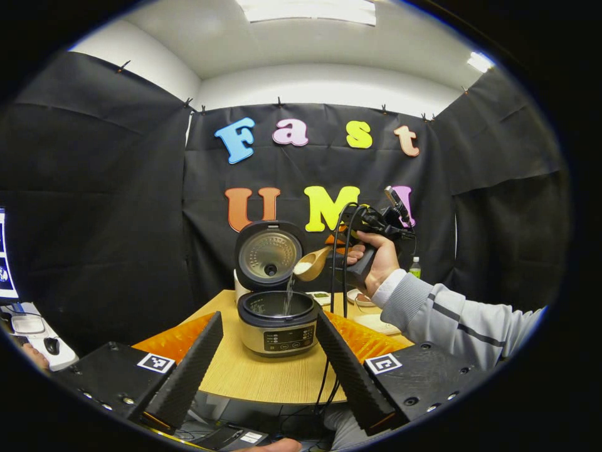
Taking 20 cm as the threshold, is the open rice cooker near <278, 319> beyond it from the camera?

yes

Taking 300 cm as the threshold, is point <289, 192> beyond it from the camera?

no

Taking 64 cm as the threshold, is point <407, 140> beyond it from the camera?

yes

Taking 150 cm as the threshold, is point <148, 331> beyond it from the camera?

no

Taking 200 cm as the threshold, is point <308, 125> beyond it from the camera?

no

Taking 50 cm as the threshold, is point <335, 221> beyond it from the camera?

yes

